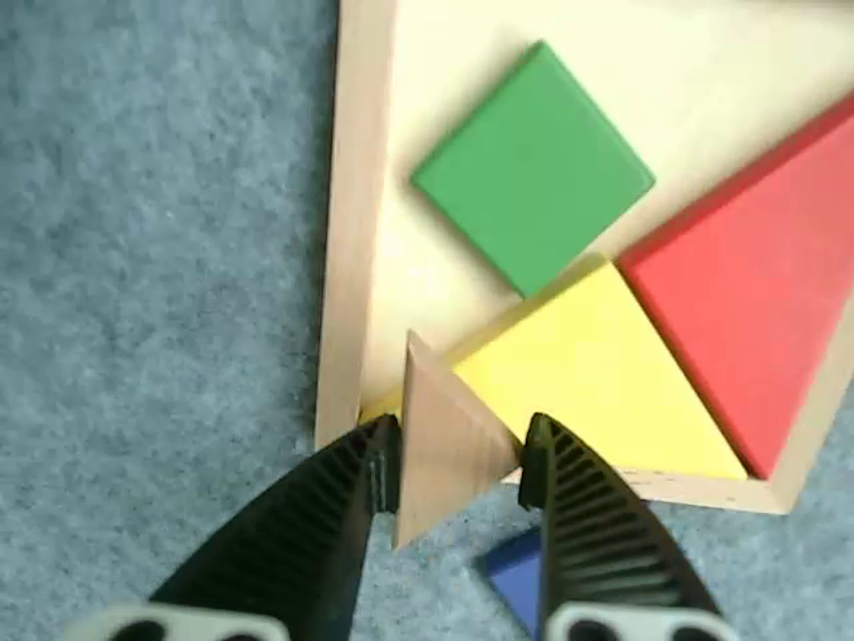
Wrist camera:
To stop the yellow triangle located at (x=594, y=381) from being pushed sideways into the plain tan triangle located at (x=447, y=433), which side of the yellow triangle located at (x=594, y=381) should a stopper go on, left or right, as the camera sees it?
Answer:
Left
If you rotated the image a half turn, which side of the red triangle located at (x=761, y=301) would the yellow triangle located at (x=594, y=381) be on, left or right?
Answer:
Right
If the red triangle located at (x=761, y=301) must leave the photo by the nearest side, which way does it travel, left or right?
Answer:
Right
